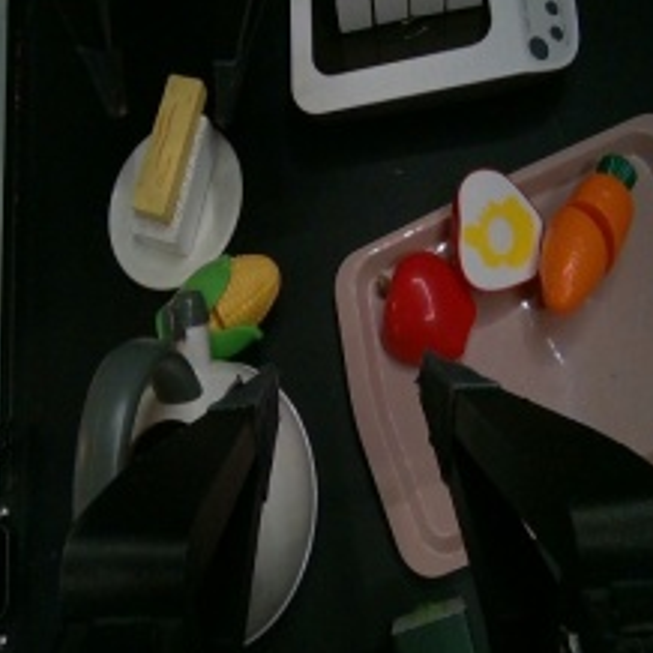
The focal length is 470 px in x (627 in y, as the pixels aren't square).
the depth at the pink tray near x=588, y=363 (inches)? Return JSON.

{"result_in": 10.5}

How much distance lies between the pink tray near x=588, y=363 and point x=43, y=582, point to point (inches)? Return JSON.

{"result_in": 13.6}

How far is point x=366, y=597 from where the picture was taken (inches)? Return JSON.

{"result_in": 10.1}

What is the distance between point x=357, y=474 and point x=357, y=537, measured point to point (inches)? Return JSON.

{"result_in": 1.0}

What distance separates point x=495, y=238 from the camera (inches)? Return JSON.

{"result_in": 10.4}

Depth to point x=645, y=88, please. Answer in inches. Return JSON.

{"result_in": 11.8}

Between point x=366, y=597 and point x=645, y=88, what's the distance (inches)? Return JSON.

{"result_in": 11.6}

